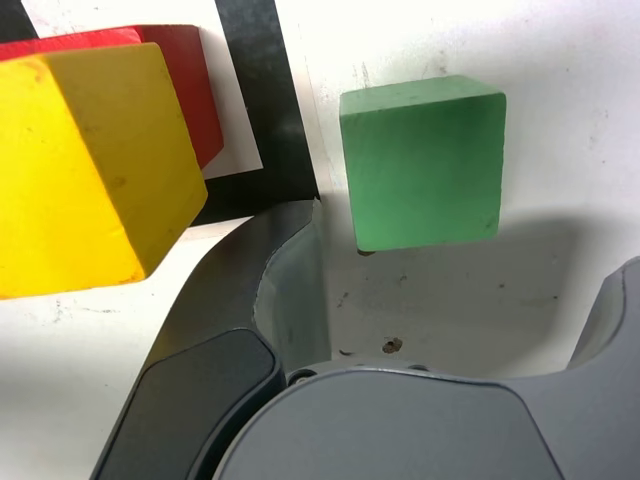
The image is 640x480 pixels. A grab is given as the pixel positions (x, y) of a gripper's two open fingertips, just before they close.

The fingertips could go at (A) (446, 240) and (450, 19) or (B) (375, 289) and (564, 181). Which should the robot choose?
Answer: A

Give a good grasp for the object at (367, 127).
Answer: [[313, 162], [506, 134]]

